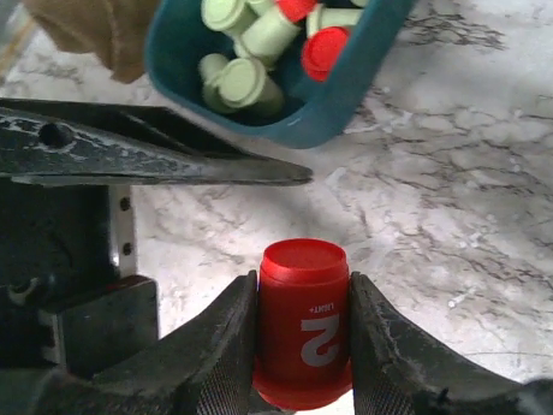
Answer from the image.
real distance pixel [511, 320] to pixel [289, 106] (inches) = 8
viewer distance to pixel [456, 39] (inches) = 12
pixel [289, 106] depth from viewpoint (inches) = 14
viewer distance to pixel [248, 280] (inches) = 5
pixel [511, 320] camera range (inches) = 10
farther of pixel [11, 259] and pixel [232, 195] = pixel [232, 195]
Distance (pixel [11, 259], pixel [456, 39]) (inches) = 11
